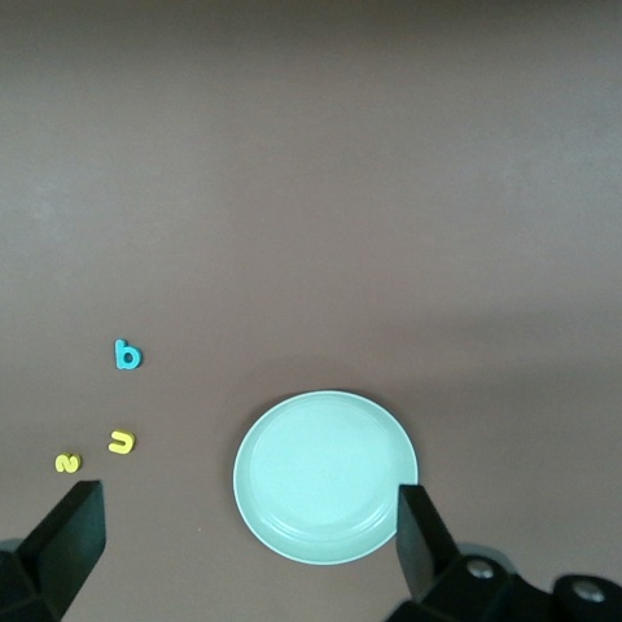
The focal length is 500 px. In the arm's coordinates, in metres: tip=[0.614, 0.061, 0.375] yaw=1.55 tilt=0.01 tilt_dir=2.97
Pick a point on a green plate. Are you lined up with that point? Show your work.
Green plate: pixel (327, 476)
Spot straight below the gripper: (274, 332)
Offset right in the picture ≈ 0.056 m
Offset up in the picture ≈ -0.163 m
Picture right, in the arm's axes = (cos(yaw), sin(yaw)) = (cos(1.55), sin(1.55)) = (0.021, 1.000)
Picture up, in the arm's axes = (-sin(yaw), cos(yaw)) = (-1.000, 0.021)
Move = offset right × picture right + offset up × picture up = 0.056 × (0.021, 1.000) + (-0.163) × (-1.000, 0.021) = (0.164, 0.053) m
Target = tip + move = (0.614, 0.061) + (0.164, 0.053) = (0.778, 0.114) m
Length of the move = √(0.164² + 0.053²) = 0.172 m
Lined up (within 0.02 m)? 0.172 ≥ 0.02, so no
